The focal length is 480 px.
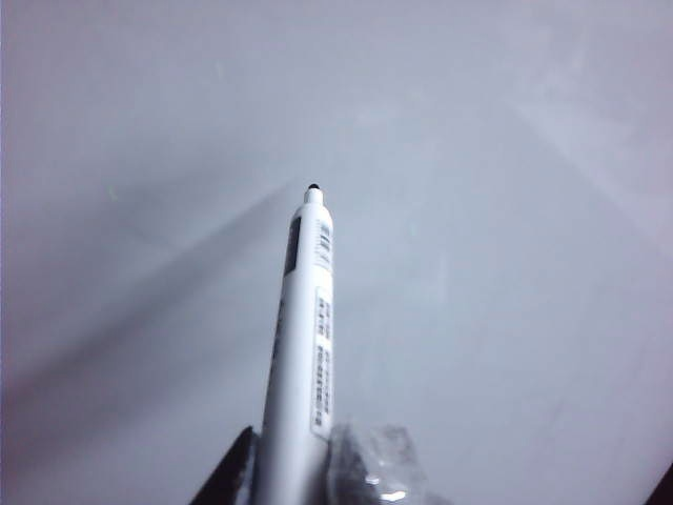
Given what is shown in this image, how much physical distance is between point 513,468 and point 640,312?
0.136m

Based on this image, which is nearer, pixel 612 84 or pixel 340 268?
pixel 612 84

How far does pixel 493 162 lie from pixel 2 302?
0.322 metres

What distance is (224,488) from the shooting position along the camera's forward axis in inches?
3.14

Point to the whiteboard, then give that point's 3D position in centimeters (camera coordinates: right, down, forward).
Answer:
[495, 146], at (7.1, -4.8, 22.3)

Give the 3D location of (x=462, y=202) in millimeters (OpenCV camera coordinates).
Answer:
(59, -24, 237)

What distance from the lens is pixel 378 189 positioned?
0.240 metres

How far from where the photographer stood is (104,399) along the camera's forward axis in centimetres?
34.8

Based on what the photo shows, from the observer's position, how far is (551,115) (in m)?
0.214

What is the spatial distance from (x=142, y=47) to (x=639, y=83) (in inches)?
8.84

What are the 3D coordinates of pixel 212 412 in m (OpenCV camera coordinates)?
(-0.090, 0.113, 0.335)

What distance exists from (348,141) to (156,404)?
0.237 meters

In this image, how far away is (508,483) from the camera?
0.325 m

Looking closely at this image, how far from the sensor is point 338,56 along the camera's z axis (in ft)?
0.710

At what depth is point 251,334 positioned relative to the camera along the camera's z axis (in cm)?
29.5

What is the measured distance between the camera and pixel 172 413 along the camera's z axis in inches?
13.49

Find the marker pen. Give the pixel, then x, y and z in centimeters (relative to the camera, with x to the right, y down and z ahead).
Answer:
[305,337], at (-0.8, 1.9, 10.7)

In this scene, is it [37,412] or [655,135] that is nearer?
[655,135]

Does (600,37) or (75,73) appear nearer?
(600,37)
